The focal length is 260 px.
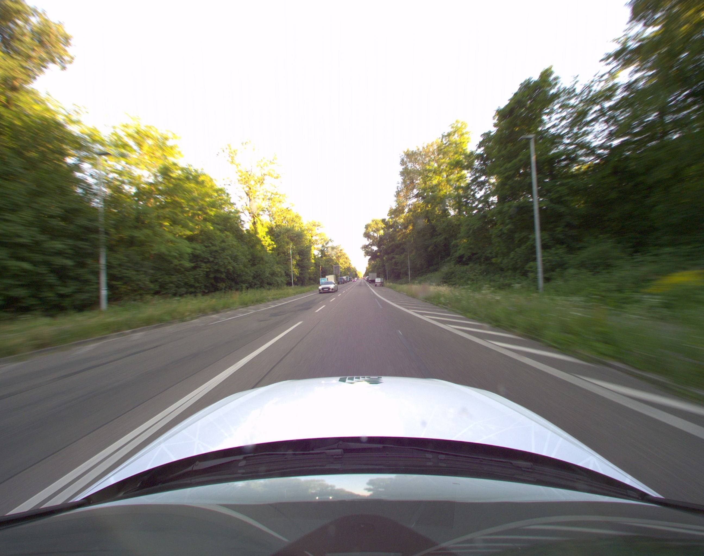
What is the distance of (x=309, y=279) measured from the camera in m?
69.7

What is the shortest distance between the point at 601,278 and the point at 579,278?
165cm

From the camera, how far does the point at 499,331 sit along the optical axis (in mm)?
7161

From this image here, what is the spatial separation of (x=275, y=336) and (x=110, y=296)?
15.5m

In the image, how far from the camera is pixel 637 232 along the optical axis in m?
15.8

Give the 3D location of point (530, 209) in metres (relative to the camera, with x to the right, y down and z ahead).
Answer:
(10.84, -4.15, 16.51)

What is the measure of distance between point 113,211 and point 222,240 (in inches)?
405

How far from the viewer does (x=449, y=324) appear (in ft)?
28.0

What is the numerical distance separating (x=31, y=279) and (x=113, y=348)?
28.7ft

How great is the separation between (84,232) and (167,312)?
19.7 ft

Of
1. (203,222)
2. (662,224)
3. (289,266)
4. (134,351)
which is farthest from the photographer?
(289,266)

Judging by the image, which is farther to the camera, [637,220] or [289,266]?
[289,266]

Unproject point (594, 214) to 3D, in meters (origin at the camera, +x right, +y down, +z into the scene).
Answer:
(17.53, -4.50, 19.47)

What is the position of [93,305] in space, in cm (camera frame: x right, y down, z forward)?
(-1518, 164, 1517)

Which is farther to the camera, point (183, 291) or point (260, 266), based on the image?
point (260, 266)

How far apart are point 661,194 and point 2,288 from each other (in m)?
27.7

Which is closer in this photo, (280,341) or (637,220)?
(280,341)

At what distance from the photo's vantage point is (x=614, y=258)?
1241 centimetres

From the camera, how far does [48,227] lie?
11.8 meters

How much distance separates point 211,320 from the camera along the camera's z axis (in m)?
12.1

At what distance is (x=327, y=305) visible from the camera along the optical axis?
51.0 feet

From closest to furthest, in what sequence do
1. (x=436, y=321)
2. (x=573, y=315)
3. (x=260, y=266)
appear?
(x=573, y=315)
(x=436, y=321)
(x=260, y=266)

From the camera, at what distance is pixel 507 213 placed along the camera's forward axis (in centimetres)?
1810
